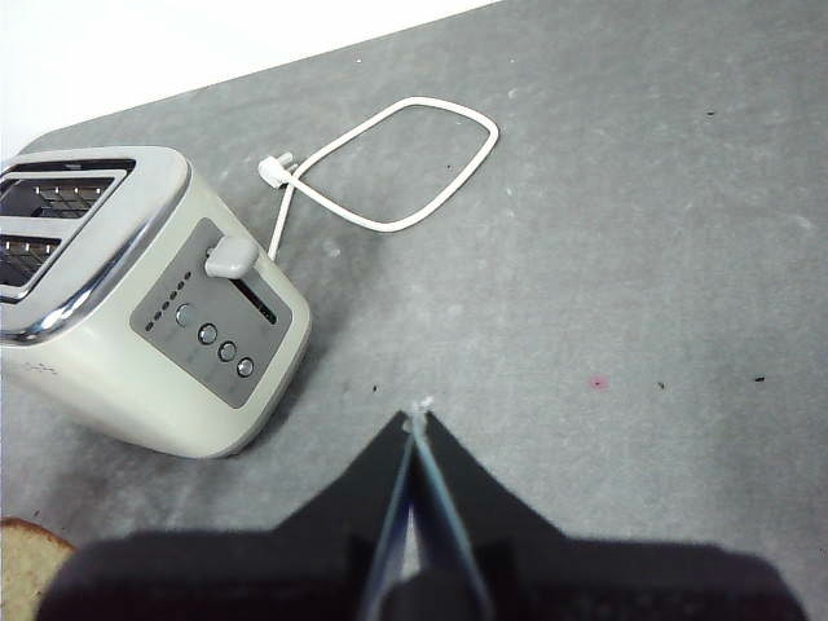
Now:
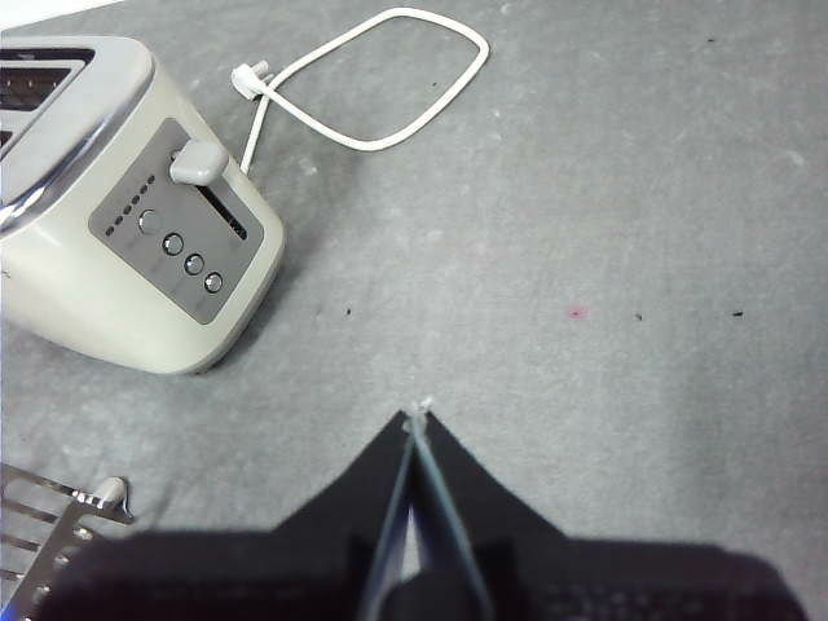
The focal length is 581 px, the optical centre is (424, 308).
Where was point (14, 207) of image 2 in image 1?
[63, 310]
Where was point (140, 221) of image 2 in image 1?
[177, 315]
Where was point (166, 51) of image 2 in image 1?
[197, 145]
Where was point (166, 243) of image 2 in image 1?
[201, 334]
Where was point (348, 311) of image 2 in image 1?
[374, 388]
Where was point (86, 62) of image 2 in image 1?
[127, 171]
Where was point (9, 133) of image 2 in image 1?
[58, 240]
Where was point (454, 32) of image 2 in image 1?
[465, 118]
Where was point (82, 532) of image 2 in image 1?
out of view
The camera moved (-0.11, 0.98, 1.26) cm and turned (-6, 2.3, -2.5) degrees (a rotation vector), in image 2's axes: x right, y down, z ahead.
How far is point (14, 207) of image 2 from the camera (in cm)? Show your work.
Match in image 1: (63, 310)
Lens distortion: small
With the camera's turn undone = (63, 310) rotated by (6, -2.3, 2.5) degrees = (29, 231)
Parallax in y = 231 - 207 = 24 px
Pixels from centre = 231 - 308 = -77 px
Depth = (focal length × move down - pixels from centre × move ahead) / parallax = (581 × 0.98 - (-77) × 1.26) / 24 = (569.38 - (-97.02)) / 24 = 666.4 / 24 = 27.8 cm
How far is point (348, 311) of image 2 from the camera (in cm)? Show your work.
Match in image 1: (374, 388)
Lens distortion: small
With the camera's turn undone = (374, 388) rotated by (6, -2.3, 2.5) degrees = (349, 324)
Parallax in y = 324 - 311 = 13 px
Pixels from centre = 324 - 308 = 16 px
Depth = (focal length × move down - pixels from centre × move ahead) / parallax = (581 × 0.98 - 16 × 1.26) / 13 = (569.38 - 20.16) / 13 = 549.22 / 13 = 42.2 cm
